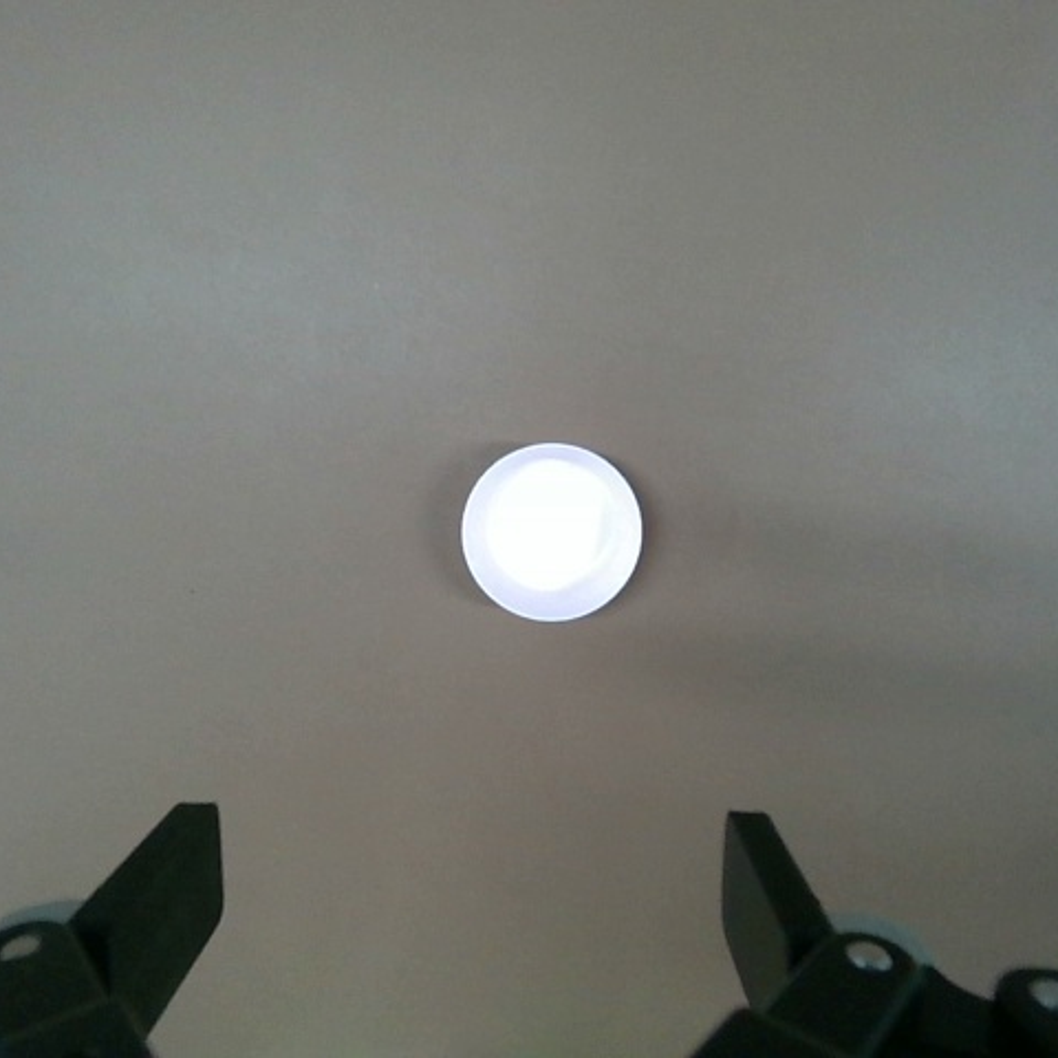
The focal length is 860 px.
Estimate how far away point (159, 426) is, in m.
0.604
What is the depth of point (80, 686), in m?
0.635
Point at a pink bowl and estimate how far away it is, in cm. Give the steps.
Position in the image: (554, 532)
Endpoints: (461, 533), (642, 533)
Size in pixels = 642 - 461 = 181 px
Real size ≈ 12.7 cm
Depth = focal length * real size / size in pixels = 860 * 12.7 / 181 = 60.3 cm
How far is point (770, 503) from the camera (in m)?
0.605
